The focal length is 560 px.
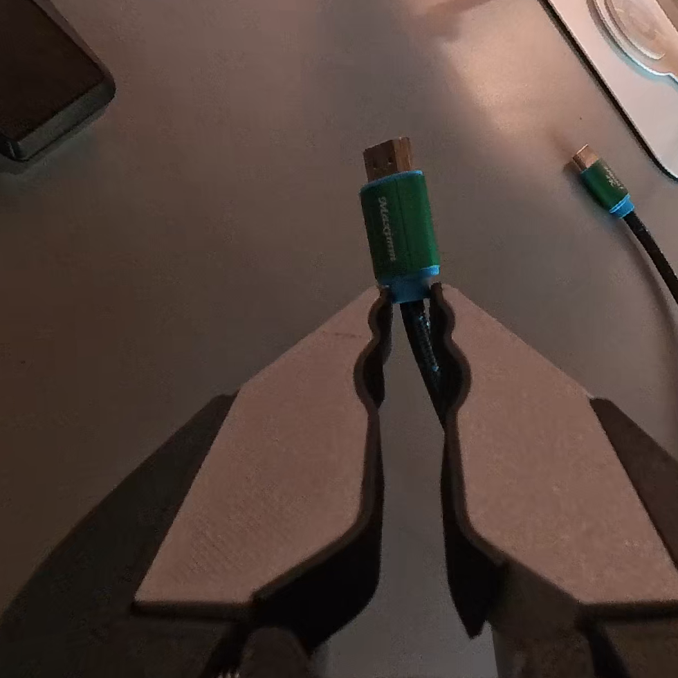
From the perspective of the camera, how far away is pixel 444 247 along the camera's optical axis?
8.73 inches

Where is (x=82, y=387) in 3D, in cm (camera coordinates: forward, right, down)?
(14.8, -6.2, 1.2)

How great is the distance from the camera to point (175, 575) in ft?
0.229

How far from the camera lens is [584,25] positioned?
1.137 ft

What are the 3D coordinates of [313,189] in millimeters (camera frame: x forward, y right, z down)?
(203, -7, -53)

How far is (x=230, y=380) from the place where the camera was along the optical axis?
164 mm

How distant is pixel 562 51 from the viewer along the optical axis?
0.328 metres

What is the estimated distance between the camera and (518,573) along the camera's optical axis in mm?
65

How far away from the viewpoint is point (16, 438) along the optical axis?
13.9 centimetres

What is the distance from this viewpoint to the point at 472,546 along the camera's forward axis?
0.069 meters

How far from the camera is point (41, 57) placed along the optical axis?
152 millimetres

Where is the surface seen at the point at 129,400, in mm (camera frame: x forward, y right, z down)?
(152, -52, 16)
